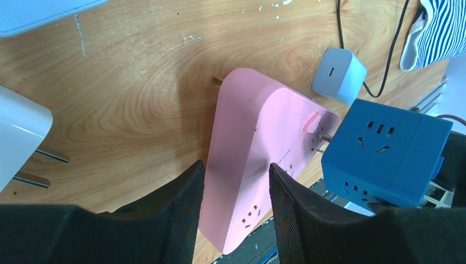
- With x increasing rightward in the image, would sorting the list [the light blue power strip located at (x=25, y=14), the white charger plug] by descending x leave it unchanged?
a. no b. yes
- a.
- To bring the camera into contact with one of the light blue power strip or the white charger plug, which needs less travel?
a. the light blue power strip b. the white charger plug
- a.
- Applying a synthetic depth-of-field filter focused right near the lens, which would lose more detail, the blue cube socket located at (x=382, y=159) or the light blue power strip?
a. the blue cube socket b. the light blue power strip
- a.
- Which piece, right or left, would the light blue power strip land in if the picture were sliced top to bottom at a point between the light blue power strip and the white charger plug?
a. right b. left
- b.
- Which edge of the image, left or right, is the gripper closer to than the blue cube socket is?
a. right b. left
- b.
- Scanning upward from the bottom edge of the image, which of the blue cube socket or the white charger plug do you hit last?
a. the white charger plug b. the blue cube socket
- a.
